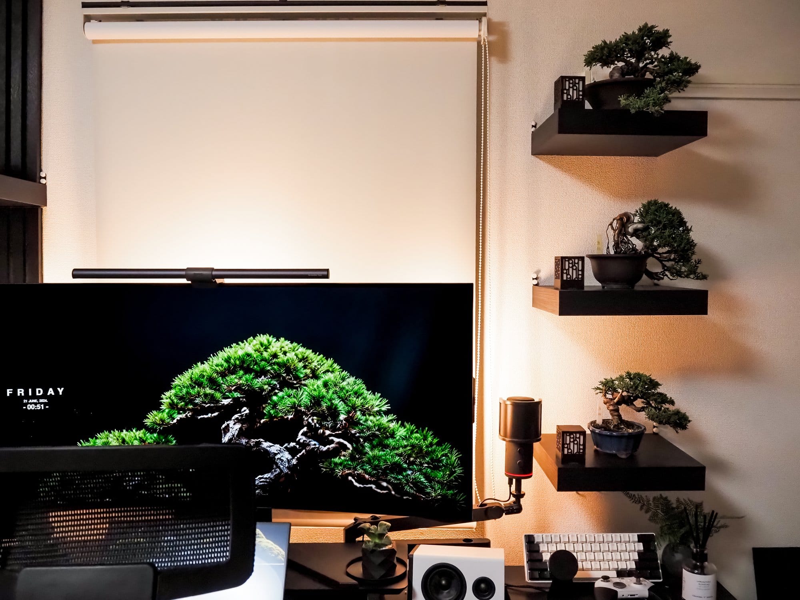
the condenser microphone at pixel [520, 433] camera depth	1.57 meters
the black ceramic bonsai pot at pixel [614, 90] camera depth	1.54 meters
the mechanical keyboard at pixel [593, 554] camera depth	1.57 meters
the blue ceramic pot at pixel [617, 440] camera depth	1.57 meters
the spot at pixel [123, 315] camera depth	1.46 meters
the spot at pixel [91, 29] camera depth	1.66 meters
